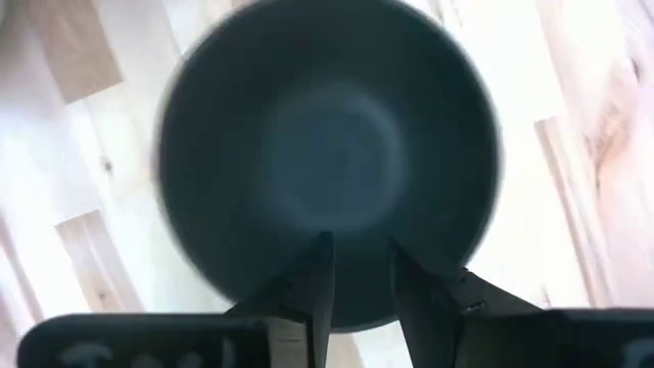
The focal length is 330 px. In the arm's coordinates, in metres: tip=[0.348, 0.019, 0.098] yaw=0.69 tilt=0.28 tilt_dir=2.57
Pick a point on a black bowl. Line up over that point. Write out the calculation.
Black bowl: at (328, 129)
Spot straight below the gripper: (358, 199)
Offset right in the image ≈ -0.019 m
Offset up in the image ≈ 0.044 m
Image right, in the arm's axes = (cos(yaw), sin(yaw)) = (cos(0.69), sin(0.69)) = (0.771, 0.637)
Image up, in the arm's axes = (-sin(yaw), cos(yaw)) = (-0.637, 0.771)
Move = offset right × image right + offset up × image up = -0.019 × (0.771, 0.637) + 0.044 × (-0.637, 0.771) = (-0.043, 0.022) m
Goal = tip + move = (0.348, 0.019) + (-0.043, 0.022) = (0.305, 0.041) m
Length of the move = √((-0.043)² + 0.022²) = 0.048 m
Lined up before moving (within 0.02 m)? 0.048 ≥ 0.02, so no
